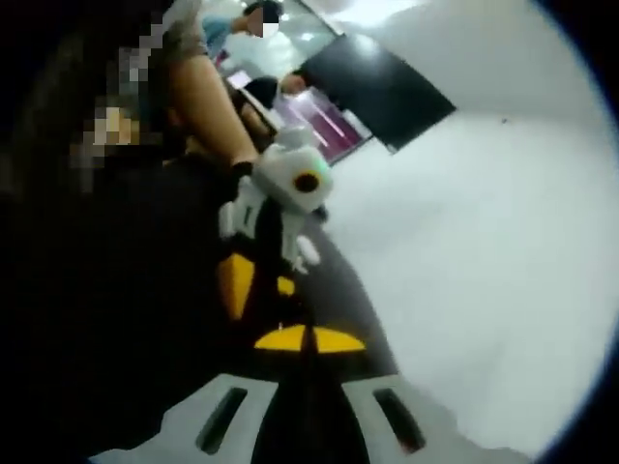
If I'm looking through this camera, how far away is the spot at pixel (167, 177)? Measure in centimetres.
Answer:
It's about 16.2 cm away.
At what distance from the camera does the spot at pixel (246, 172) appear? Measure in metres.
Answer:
Roughly 0.201 m from the viewpoint.
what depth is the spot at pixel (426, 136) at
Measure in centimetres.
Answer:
The spot at pixel (426, 136) sits about 148.5 cm away.
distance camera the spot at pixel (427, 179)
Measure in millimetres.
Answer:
It's about 1086 mm away.
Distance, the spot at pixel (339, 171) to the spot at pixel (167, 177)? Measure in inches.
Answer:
About 87.5 in.
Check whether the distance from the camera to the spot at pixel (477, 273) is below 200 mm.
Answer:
no
